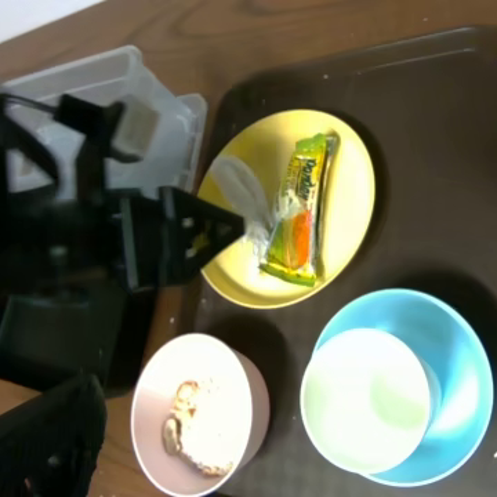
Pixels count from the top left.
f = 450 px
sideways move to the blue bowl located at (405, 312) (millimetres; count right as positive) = +62
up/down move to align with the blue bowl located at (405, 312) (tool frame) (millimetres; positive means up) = -103
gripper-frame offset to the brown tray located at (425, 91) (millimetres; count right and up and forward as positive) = (+92, +33, +332)
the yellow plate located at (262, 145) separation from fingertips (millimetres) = 369
